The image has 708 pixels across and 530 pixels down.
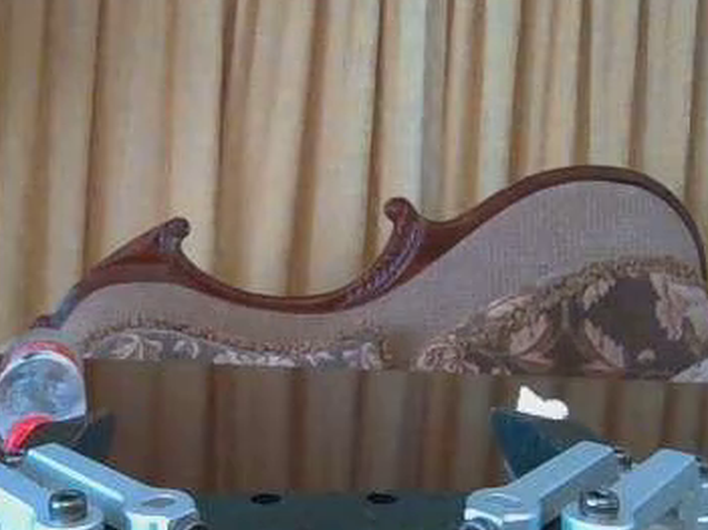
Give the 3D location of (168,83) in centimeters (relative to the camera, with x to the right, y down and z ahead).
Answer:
(-57.5, -56.4, 240.2)

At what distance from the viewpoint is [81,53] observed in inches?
92.27

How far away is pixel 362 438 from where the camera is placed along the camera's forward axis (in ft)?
1.959

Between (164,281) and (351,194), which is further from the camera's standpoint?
(351,194)

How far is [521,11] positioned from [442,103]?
0.393 meters

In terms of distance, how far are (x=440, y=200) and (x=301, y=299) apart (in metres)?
0.757

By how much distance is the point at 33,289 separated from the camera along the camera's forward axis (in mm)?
2409

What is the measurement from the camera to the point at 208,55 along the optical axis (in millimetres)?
2391

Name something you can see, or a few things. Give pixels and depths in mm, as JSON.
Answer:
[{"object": "bottle", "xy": [35, 395], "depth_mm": 499}]

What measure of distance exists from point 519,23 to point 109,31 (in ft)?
4.237

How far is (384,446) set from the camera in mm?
587

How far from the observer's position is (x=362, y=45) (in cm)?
245.9

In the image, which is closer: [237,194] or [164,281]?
[164,281]

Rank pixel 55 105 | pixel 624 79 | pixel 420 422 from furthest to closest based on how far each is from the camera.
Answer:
pixel 624 79
pixel 55 105
pixel 420 422

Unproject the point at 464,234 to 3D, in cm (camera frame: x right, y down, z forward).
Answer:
(27.7, -7.8, 205.7)

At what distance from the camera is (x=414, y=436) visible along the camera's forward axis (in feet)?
2.014

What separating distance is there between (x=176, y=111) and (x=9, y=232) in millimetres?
643

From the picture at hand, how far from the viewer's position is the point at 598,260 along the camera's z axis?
6.144 feet
